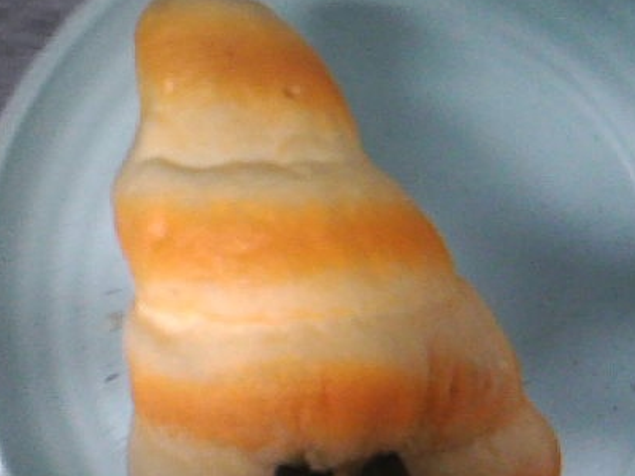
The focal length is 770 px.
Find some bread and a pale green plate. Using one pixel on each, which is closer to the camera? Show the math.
Bread: pixel (308, 329), depth ~ 11.1 cm
Pale green plate: pixel (554, 115), depth ~ 22.0 cm
Compare the depths: 11.1 < 22.0
Answer: bread
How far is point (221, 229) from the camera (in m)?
0.112
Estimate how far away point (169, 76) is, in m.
0.122
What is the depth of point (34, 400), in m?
0.196
